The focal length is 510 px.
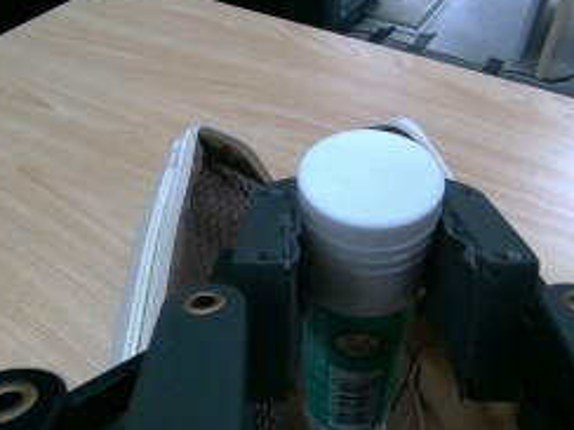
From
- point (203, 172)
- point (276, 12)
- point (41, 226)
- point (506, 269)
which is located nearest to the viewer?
point (506, 269)

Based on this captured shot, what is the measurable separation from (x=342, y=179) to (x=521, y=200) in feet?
0.792

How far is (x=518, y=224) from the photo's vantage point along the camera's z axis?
28.1cm

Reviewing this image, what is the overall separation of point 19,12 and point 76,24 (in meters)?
0.784

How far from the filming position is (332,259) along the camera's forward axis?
3.43 inches

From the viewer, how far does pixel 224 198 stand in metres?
0.199

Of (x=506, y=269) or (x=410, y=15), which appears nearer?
(x=506, y=269)

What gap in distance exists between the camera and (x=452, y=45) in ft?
5.109

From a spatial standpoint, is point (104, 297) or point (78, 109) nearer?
point (104, 297)

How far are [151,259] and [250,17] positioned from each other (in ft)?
1.249

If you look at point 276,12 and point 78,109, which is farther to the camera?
point 276,12

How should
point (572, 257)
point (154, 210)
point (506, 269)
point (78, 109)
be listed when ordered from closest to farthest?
point (506, 269), point (154, 210), point (572, 257), point (78, 109)

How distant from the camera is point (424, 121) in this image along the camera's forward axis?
0.346 meters

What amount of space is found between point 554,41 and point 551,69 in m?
0.103

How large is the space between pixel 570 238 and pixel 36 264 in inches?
11.39

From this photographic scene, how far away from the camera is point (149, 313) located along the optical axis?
4.27 inches

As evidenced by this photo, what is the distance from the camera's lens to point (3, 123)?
368 millimetres

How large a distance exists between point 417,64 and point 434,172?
0.335 metres

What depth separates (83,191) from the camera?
0.318 meters

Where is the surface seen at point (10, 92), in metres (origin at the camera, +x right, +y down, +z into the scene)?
(-0.207, -0.092, 0.393)

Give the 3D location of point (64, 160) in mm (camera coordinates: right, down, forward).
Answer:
(-142, -35, 337)

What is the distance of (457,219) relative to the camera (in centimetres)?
8.5

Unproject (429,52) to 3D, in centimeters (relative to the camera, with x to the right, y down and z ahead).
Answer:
(44.5, -50.6, 154.3)
